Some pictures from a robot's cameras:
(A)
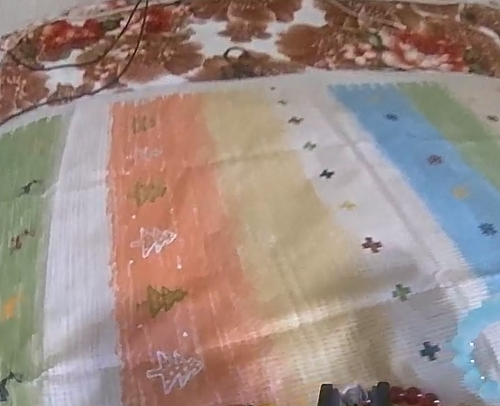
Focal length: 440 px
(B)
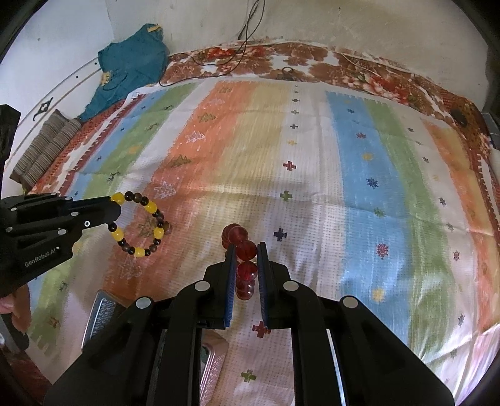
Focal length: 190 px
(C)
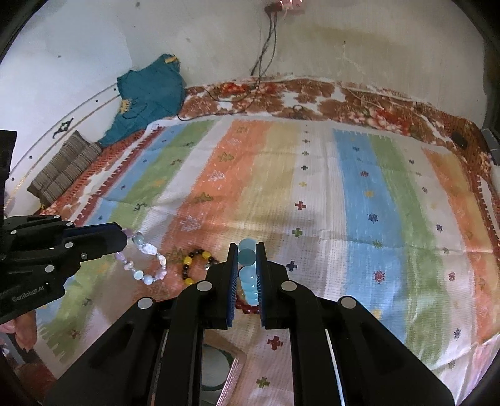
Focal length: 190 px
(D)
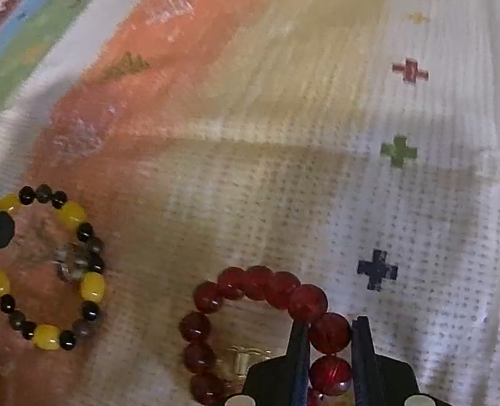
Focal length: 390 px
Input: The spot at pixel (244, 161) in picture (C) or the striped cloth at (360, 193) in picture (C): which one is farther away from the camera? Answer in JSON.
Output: {"value": "spot at pixel (244, 161) in picture (C)"}
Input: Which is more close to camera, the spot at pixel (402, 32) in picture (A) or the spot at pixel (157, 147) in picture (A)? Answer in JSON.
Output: {"value": "spot at pixel (157, 147) in picture (A)"}
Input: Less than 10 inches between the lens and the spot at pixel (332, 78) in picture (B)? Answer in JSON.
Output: {"value": false}
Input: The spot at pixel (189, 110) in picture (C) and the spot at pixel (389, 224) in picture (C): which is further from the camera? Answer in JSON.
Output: {"value": "spot at pixel (189, 110) in picture (C)"}
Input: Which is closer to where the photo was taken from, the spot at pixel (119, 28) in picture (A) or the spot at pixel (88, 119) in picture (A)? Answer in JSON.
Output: {"value": "spot at pixel (88, 119) in picture (A)"}
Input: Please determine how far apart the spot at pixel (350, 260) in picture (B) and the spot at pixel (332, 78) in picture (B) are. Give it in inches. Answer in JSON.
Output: {"value_in": 23.1}
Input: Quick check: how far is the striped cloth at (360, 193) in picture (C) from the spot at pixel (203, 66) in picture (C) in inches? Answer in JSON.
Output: {"value_in": 37.9}
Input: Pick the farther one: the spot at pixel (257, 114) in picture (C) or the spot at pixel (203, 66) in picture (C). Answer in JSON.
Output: {"value": "spot at pixel (203, 66) in picture (C)"}
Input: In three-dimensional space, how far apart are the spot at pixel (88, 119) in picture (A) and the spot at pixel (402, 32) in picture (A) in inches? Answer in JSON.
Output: {"value_in": 23.8}
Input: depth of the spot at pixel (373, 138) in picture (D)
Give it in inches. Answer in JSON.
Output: {"value_in": 6.9}
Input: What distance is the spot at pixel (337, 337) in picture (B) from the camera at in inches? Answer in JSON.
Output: {"value_in": 2.3}
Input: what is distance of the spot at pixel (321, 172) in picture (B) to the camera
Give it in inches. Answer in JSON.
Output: {"value_in": 11.1}
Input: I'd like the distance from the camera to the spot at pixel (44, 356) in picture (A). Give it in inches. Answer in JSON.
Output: {"value_in": 12.0}
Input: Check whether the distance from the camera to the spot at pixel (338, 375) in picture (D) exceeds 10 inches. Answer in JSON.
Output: {"value": false}
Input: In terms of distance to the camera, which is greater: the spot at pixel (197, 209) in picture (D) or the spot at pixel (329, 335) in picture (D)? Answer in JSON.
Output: {"value": "spot at pixel (197, 209) in picture (D)"}
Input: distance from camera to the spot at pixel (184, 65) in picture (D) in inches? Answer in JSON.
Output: {"value_in": 9.5}
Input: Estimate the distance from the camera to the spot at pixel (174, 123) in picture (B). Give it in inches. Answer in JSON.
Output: {"value_in": 15.5}
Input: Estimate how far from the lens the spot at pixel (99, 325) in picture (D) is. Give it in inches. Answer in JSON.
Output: {"value_in": 6.6}
